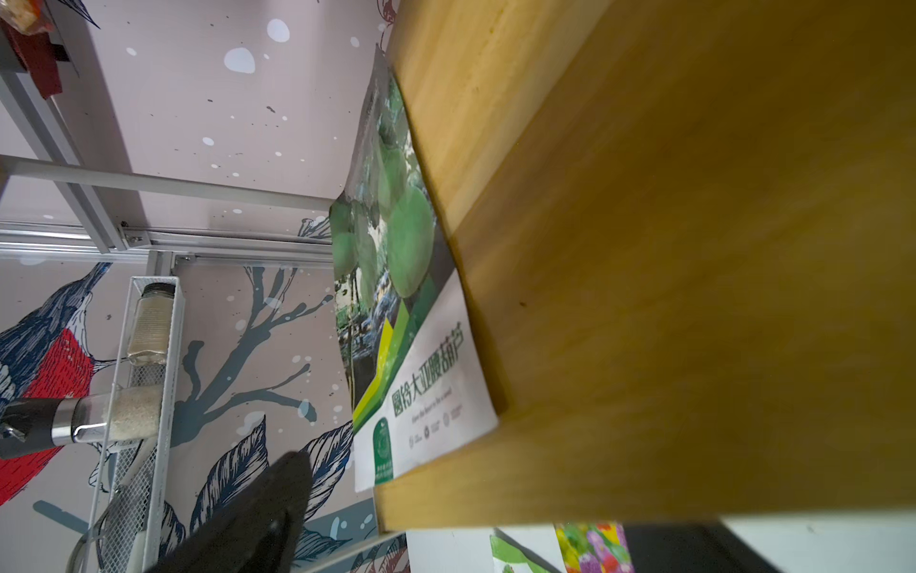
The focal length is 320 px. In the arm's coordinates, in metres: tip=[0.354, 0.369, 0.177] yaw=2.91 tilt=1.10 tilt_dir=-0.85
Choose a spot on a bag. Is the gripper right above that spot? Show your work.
Bag: at (396, 307)
Where the gripper would land: (468, 464)
Offset right in the picture ≈ -0.053 m
Offset up in the picture ≈ 0.044 m
Picture right, in the arm's axes = (cos(yaw), sin(yaw)) = (cos(2.91), sin(2.91)) = (-0.973, 0.230)
Picture up, in the arm's axes = (-sin(yaw), cos(yaw)) = (-0.230, -0.973)
Move = offset right × picture right + offset up × picture up = -0.053 × (-0.973, 0.230) + 0.044 × (-0.230, -0.973) = (0.041, -0.055) m
Goal = tip + move = (0.354, 0.369) + (0.041, -0.055) = (0.395, 0.314) m
Length of the move = √(0.041² + (-0.055)²) = 0.069 m
Lined up (within 0.02 m)? 0.069 ≥ 0.02, so no
